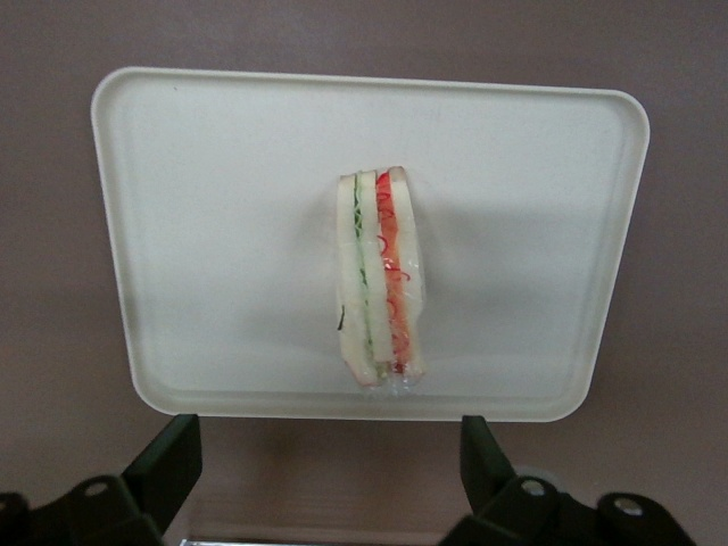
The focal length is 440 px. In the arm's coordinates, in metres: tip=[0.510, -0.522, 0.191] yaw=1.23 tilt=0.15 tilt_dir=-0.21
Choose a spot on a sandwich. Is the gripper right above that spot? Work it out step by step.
Sandwich: at (381, 279)
Going straight down, the gripper lands at: (342, 299)
Gap right in the image ≈ 0.025 m
Gap up in the image ≈ 0.013 m
Image right, in the arm's axes = (cos(yaw), sin(yaw)) = (cos(1.23), sin(1.23)) = (0.334, 0.942)
Image up, in the arm's axes = (-sin(yaw), cos(yaw)) = (-0.942, 0.334)
Move = gap right × image right + gap up × image up = 0.025 × (0.334, 0.942) + 0.013 × (-0.942, 0.334) = (-0.004, 0.028) m
Target = tip + move = (0.510, -0.522) + (-0.004, 0.028) = (0.506, -0.494) m
Length of the move = √((-0.004)² + 0.028²) = 0.028 m
Lined up (within 0.02 m)? 0.028 ≥ 0.02, so no
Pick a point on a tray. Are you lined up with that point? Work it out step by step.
Tray: at (206, 159)
Going straight down, the gripper lands at: (342, 299)
Gap right in the image ≈ -0.096 m
Gap up in the image ≈ 0.085 m
Image right, in the arm's axes = (cos(yaw), sin(yaw)) = (cos(1.23), sin(1.23)) = (0.334, 0.942)
Image up, in the arm's axes = (-sin(yaw), cos(yaw)) = (-0.942, 0.334)
Move = gap right × image right + gap up × image up = -0.096 × (0.334, 0.942) + 0.085 × (-0.942, 0.334) = (-0.112, -0.062) m
Target = tip + move = (0.510, -0.522) + (-0.112, -0.062) = (0.398, -0.584) m
Length of the move = √((-0.112)² + (-0.062)²) = 0.128 m
Lined up (within 0.02 m)? 0.128 ≥ 0.02, so no
